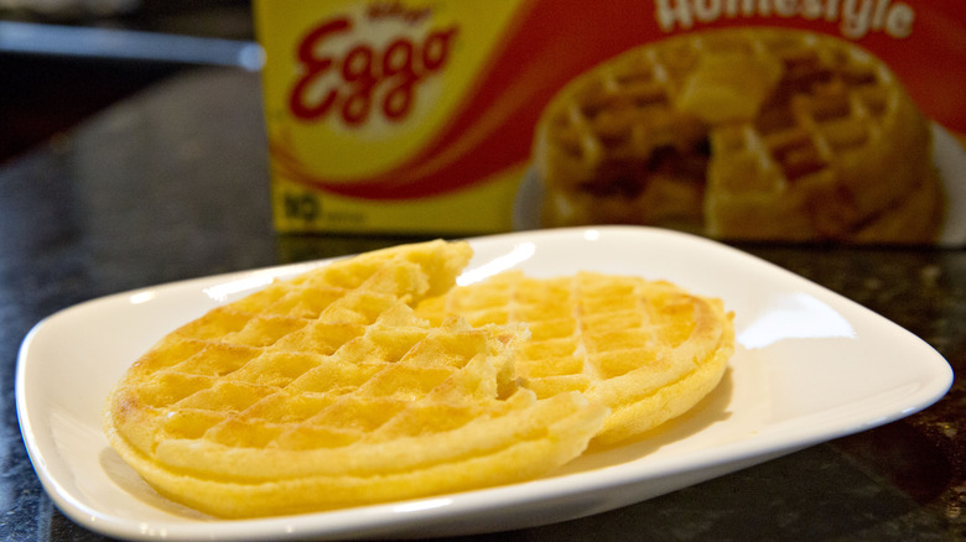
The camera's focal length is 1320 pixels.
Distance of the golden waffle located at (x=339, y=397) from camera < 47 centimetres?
Yes.
